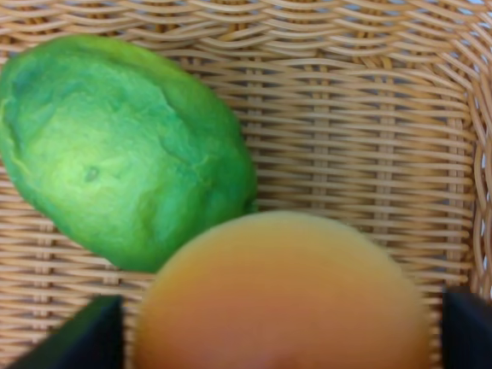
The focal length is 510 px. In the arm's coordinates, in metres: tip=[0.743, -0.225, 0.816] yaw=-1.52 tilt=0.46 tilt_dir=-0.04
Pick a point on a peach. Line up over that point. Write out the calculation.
Peach: at (282, 313)
Going straight down, the gripper lands at: (283, 319)
Error right in the image: about -0.003 m
Error up in the image: about 0.007 m
Image right, in the arm's axes = (cos(yaw), sin(yaw)) = (cos(-1.52), sin(-1.52)) = (0.051, -0.999)
Image up, in the arm's axes = (-sin(yaw), cos(yaw)) = (0.999, 0.051)
Move = error right * image right + error up * image up = -0.003 * (0.051, -0.999) + 0.007 * (0.999, 0.051) = (0.007, 0.003) m
Goal = tip + move = (0.743, -0.225) + (0.007, 0.003) = (0.750, -0.222) m
Distance to move = sqrt(0.007^2 + 0.003^2) = 0.008 m
Lined up before moving (within 0.02 m)? 0.008 < 0.02, so yes
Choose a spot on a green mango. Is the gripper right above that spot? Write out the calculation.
Green mango: at (120, 149)
Going straight down, the gripper lands at: (283, 319)
Error right in the image: about -0.040 m
Error up in the image: about 0.041 m
Image right, in the arm's axes = (cos(yaw), sin(yaw)) = (cos(-1.52), sin(-1.52)) = (0.051, -0.999)
Image up, in the arm's axes = (-sin(yaw), cos(yaw)) = (0.999, 0.051)
Move = error right * image right + error up * image up = -0.040 * (0.051, -0.999) + 0.041 * (0.999, 0.051) = (0.039, 0.042) m
Goal = tip + move = (0.743, -0.225) + (0.039, 0.042) = (0.782, -0.183) m
Distance to move = sqrt(0.039^2 + 0.042^2) = 0.057 m
Lined up (within 0.02 m)? 0.057 >= 0.02, so no
